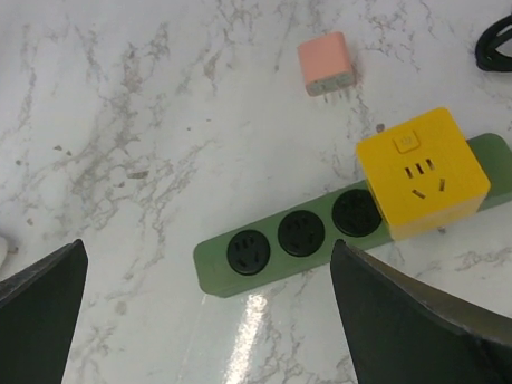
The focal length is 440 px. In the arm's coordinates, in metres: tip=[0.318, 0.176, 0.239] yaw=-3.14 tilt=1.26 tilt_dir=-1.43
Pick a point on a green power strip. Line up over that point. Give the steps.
Green power strip: pixel (268, 264)
Going straight down, the gripper lands at: (324, 312)
Error right in the image ≈ -0.035 m
Error up in the image ≈ 0.037 m
Image right, in the arm's axes = (cos(yaw), sin(yaw)) = (cos(-3.14), sin(-3.14)) = (-1.000, -0.002)
Image up, in the arm's axes = (-sin(yaw), cos(yaw)) = (0.002, -1.000)
Move = error right · image right + error up · image up = -0.035 · (-1.000, -0.002) + 0.037 · (0.002, -1.000) = (0.035, -0.037) m
New position = tip + move = (0.318, 0.176) + (0.035, -0.037) = (0.353, 0.139) m
Distance to move = √(0.035² + (-0.037)²) = 0.051 m
Already lined up (within 0.02 m)? 0.051 ≥ 0.02, so no
